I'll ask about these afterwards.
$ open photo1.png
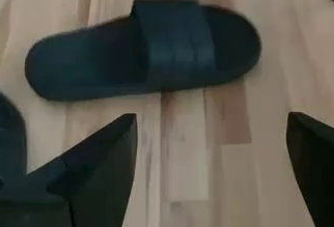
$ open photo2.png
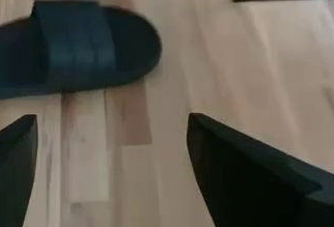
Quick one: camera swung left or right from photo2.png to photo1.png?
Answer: left
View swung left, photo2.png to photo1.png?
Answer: yes
